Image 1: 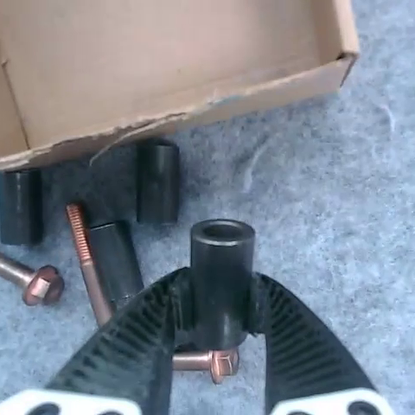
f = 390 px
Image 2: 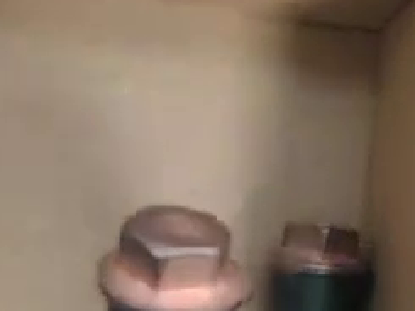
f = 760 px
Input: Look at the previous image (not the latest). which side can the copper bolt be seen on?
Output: Left.
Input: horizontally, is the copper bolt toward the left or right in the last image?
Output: Right.
